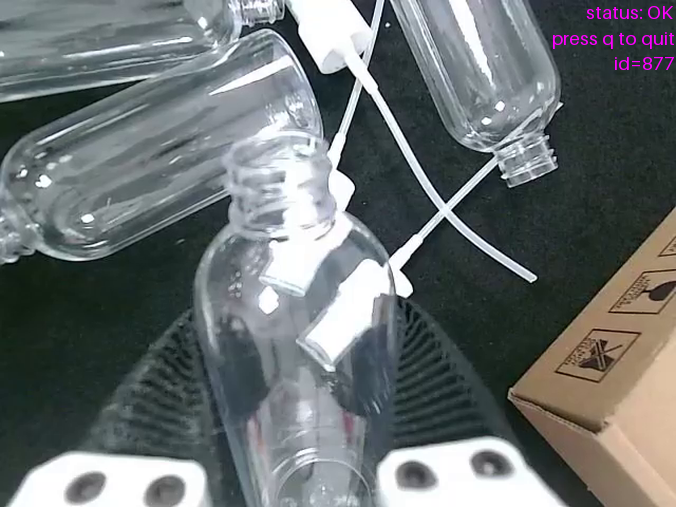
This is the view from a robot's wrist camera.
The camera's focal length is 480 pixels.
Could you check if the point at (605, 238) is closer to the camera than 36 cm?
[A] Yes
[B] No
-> A
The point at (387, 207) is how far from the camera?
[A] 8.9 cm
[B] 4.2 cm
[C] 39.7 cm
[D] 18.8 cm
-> D
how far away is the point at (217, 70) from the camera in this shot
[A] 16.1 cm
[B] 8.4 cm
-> A
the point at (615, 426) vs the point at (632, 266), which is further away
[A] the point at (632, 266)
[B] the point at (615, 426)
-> A
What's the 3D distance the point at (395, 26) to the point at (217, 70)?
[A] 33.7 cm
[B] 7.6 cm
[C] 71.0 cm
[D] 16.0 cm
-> B
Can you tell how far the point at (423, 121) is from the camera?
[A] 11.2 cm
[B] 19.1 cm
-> B
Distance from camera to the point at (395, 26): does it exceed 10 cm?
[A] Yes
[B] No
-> A
